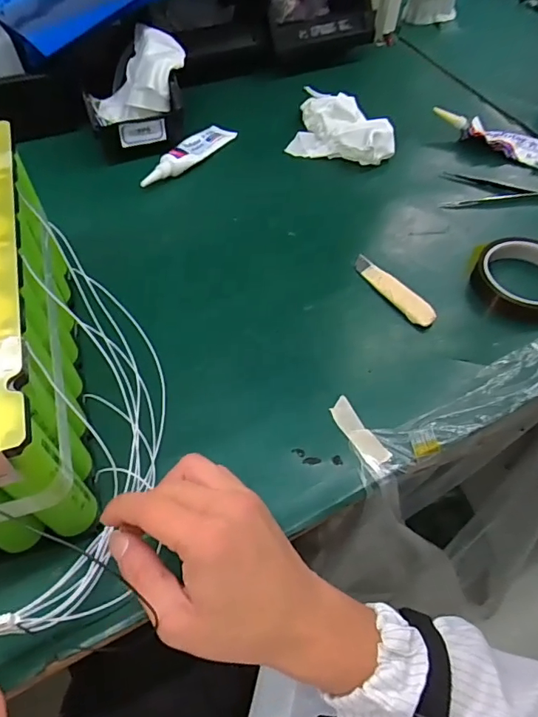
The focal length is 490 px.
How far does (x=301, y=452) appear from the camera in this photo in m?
0.373

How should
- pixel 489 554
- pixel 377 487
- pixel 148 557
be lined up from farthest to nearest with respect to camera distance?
pixel 489 554
pixel 377 487
pixel 148 557

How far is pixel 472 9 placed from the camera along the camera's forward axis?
2.416 ft

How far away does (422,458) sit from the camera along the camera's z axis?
1.208ft

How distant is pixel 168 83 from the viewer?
0.542m

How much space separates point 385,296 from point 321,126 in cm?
24.1

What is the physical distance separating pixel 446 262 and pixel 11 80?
0.508m

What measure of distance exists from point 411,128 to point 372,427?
1.347 feet

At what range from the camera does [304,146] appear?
576 mm

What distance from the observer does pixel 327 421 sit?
15.22 inches

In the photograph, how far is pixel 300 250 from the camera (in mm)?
487

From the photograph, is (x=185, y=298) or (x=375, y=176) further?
(x=375, y=176)

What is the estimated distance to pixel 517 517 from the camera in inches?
24.64

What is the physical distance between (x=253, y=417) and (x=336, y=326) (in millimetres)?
115

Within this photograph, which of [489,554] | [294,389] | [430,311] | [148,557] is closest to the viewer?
[148,557]

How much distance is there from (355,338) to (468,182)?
25.6 centimetres

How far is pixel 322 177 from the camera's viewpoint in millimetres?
563

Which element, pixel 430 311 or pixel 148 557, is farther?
pixel 430 311

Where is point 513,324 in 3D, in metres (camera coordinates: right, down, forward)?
(0.231, -0.032, 0.461)

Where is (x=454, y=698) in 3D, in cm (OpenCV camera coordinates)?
(10.7, 19.5, 28.1)

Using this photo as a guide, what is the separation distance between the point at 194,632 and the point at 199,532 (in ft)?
0.168

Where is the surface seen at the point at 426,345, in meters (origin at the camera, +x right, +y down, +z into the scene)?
(0.138, -0.011, 0.429)

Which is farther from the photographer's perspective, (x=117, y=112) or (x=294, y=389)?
(x=117, y=112)
